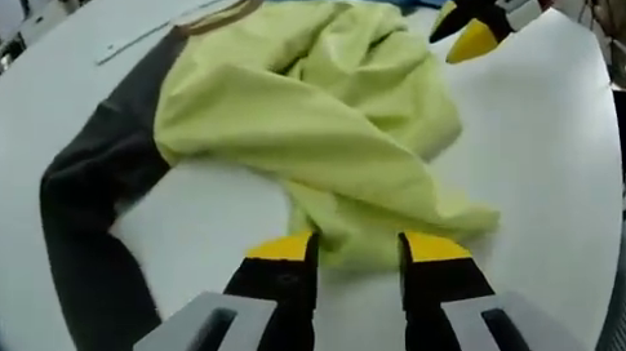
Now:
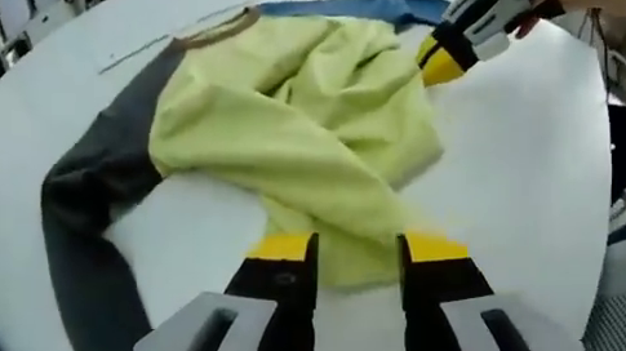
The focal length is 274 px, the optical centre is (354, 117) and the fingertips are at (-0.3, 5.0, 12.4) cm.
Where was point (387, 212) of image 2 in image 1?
[420, 186]
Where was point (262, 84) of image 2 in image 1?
[273, 65]
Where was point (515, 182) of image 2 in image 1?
[534, 159]
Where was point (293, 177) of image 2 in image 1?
[315, 156]
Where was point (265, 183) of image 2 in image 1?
[283, 165]
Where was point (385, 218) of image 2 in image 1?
[417, 193]
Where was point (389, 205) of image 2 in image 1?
[422, 180]
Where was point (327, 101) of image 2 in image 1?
[343, 79]
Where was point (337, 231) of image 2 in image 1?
[366, 209]
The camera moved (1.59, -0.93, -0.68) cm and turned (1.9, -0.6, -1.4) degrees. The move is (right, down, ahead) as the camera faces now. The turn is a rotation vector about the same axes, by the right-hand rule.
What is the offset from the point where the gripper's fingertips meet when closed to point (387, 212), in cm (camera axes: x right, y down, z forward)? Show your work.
In image 1: (420, 186)
Lens distortion: small
Without the rotation = (420, 186) rotated by (-1.9, 0.6, 1.4) degrees = (422, 198)
Shift in x = 422 - 387 = 35 px
Pixels from centre = 422 - 354 = 68 px
Depth = (focal length * move right - pixels from centre * move ahead) / shift = (274 * 1.59 - 68 * (-0.68)) / 35 = (435.66 - (-46.24)) / 35 = 481.9 / 35 = 13.8 cm
Right of the camera: about 1.7 cm
Down from the camera: about 5.0 cm
Offset = (right, down, depth) - fingertips = (1.7, 5.0, 13.8) - (-0.3, 5.0, 12.4) = (2.0, 0.0, 1.4) cm
If I closed now, would that point be between the fingertips? maybe
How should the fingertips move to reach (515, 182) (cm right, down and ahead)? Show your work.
In image 1: (534, 159)
Lens distortion: too large to triangulate
Depth: about 18.5 cm
Right of the camera: about 12.7 cm
Down from the camera: about 5.1 cm
Offset = (right, down, depth) - fingertips = (12.7, 5.1, 18.5) - (-0.3, 5.0, 12.4) = (13.0, 0.1, 6.1) cm
If I closed now, would that point be between the fingertips? no
